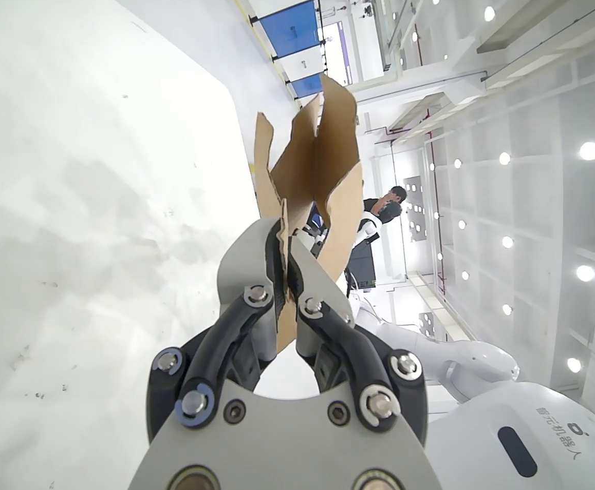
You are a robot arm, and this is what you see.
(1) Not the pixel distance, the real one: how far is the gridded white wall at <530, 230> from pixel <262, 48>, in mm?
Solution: 5845
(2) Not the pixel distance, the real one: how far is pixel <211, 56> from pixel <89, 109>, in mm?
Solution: 2552
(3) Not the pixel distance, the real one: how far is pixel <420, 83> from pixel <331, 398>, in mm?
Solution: 6583
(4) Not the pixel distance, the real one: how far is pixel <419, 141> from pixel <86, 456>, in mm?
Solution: 8554
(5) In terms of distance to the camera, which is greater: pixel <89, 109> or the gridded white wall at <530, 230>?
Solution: gridded white wall at <530, 230>
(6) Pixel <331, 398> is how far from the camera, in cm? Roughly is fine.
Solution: 6
